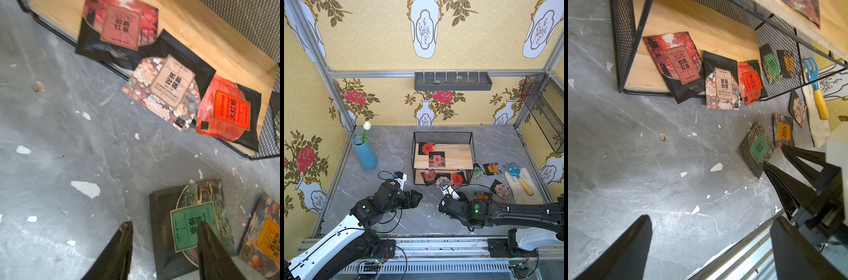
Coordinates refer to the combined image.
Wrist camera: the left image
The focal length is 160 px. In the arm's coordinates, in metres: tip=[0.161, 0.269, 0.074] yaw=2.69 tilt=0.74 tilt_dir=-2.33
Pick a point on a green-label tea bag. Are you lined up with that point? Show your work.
Green-label tea bag: pixel (185, 223)
Where the gripper would land if lowered vertically: (144, 210)
Error right in the image ≈ 0.045 m
Error up in the image ≈ -0.013 m
Image right, in the arm's axes = (cos(yaw), sin(yaw)) = (cos(2.69), sin(2.69)) = (-0.900, 0.436)
Image up, in the arm's axes = (-sin(yaw), cos(yaw)) = (-0.436, -0.900)
Move = error right × image right + error up × image up = 0.045 × (-0.900, 0.436) + (-0.013) × (-0.436, -0.900) = (-0.035, 0.031) m
Goal = tip + move = (0.161, 0.269) + (-0.035, 0.031) = (0.126, 0.300) m
Distance to move = √((-0.035)² + 0.031²) = 0.047 m
Lined up (within 0.02 m)? 0.047 ≥ 0.02, so no
